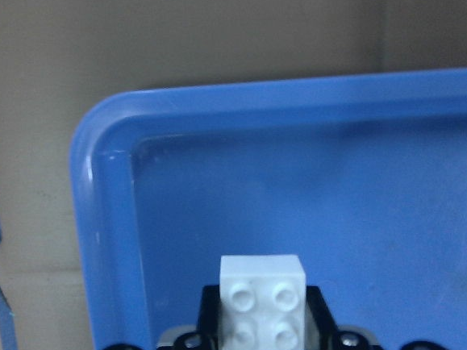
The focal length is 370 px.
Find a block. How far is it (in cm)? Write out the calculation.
Location: (261, 287)
Opposite edges: (222, 304), (304, 304)
Apparent size = 304 - 222 = 82 px
True size ≈ 3.0 cm
Distance from the camera = focal length × true size / apparent size = 370 × 3.0 / 82 = 13.5 cm
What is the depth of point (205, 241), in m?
0.239
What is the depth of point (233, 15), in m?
0.223
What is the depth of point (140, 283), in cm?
23.9
